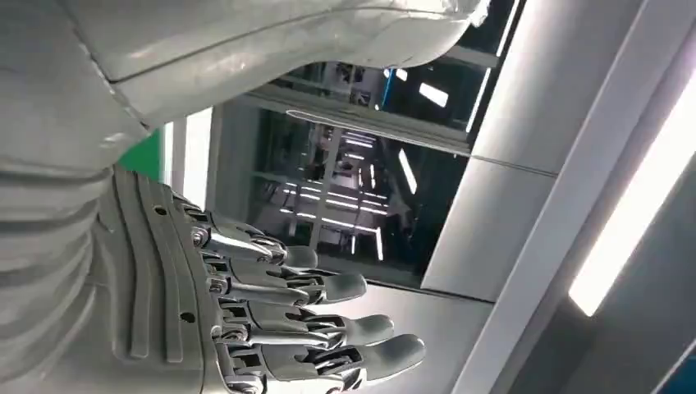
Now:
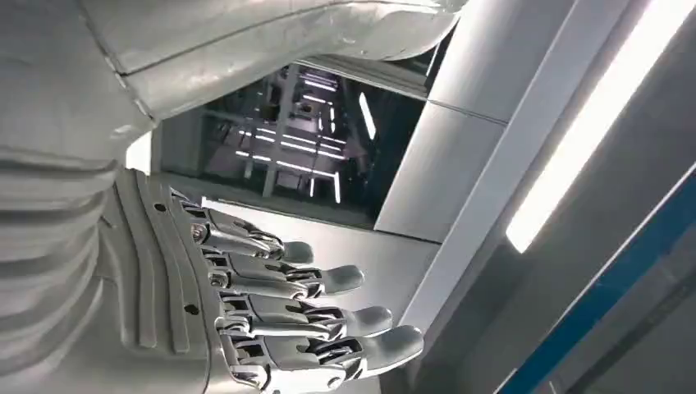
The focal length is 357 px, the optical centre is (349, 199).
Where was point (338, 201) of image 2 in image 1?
[381, 258]
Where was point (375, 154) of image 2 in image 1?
[418, 208]
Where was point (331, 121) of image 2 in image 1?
[372, 177]
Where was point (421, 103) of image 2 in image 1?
[464, 158]
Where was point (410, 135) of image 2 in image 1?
[455, 189]
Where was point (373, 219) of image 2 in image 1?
[419, 276]
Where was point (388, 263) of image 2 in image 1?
[437, 323]
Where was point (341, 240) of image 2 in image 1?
[385, 300]
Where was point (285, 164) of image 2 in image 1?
[329, 221]
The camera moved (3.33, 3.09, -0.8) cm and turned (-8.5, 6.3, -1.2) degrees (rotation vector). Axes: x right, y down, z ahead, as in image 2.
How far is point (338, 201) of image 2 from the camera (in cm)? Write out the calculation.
Same point in image 1: (381, 258)
Lens distortion: small
With the camera's turn undone = (381, 258) rotated by (8.5, -6.3, 1.2) degrees = (341, 205)
Shift in y = 205 - 201 = 4 px, too small to triangulate
Depth: about 289.1 cm
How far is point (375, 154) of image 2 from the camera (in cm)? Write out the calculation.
Same point in image 1: (418, 208)
Lens distortion: small
With the camera's turn undone = (418, 208) rotated by (8.5, -6.3, 1.2) degrees = (379, 156)
Shift in x = 379 - 375 = 4 px, too small to triangulate
Depth: about 269.4 cm
